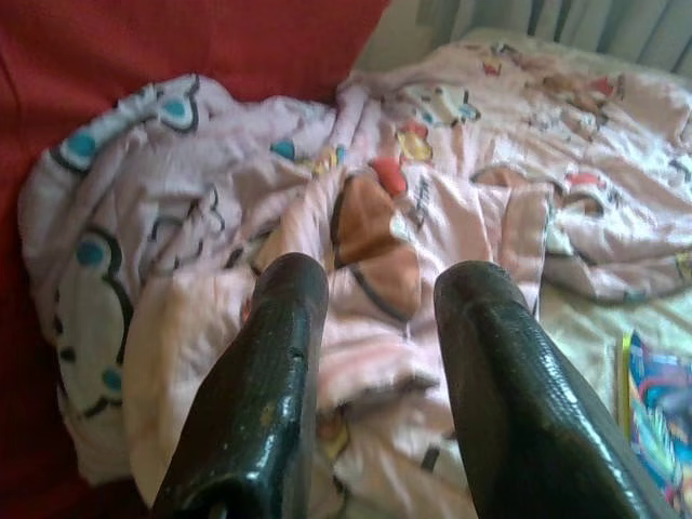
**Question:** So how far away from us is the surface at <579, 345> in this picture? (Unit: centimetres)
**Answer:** 44.1

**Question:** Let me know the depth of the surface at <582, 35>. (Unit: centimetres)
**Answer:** 121.5

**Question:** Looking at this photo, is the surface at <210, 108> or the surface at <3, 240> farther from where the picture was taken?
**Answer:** surface at <210, 108>

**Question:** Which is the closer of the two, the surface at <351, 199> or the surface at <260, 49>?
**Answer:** surface at <351, 199>

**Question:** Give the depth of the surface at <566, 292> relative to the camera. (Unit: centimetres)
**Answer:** 48.9

